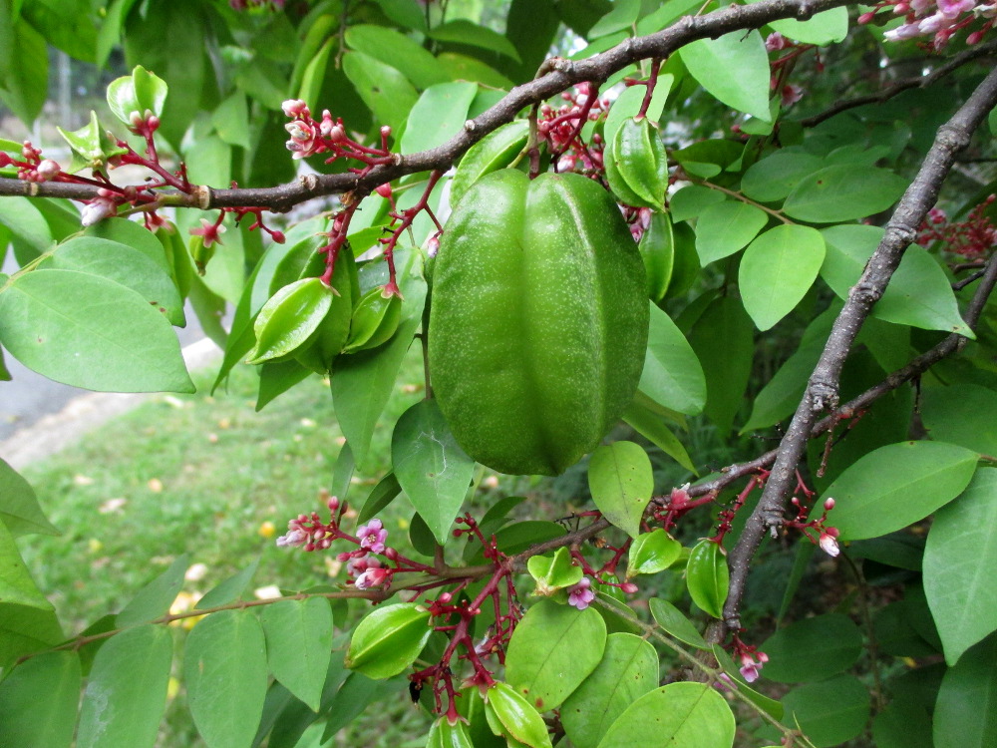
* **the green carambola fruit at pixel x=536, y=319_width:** 6.5 centimeters
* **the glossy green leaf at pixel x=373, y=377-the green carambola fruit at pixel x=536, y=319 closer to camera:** the green carambola fruit
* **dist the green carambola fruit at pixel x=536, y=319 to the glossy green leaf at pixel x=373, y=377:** 7.1 centimeters
